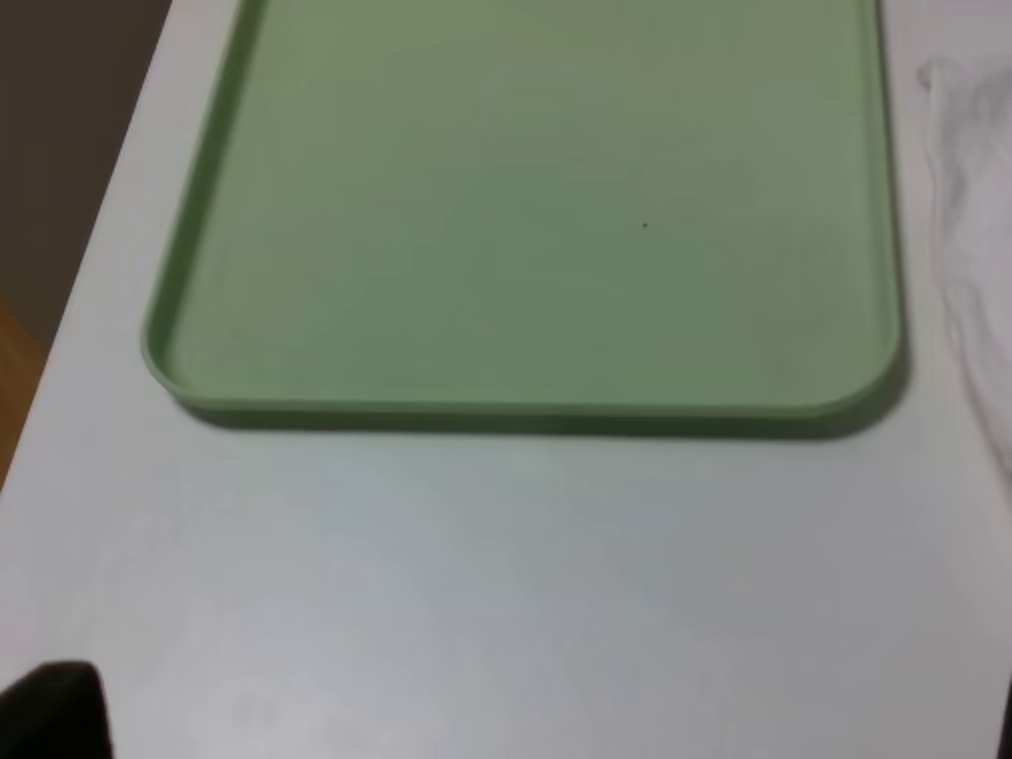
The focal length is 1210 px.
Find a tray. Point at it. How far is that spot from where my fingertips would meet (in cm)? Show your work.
Where the fingertips would meet: at (545, 738), depth ≈ 12.4 cm
Tray: at (538, 193), depth ≈ 44.3 cm
Forward = object depth − fingertip depth = 44.3 − 12.4 = 31.9 cm
Right of the fingertips ≈ 0.6 cm
Down from the fingertips ≈ -12.1 cm
Distance = √(forward² + right² + down²) = √(31.9² + 0.6² + (-12.1)²) = 34.1 cm
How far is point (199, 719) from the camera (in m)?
0.36
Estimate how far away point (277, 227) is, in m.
0.45
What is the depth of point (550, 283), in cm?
42.2
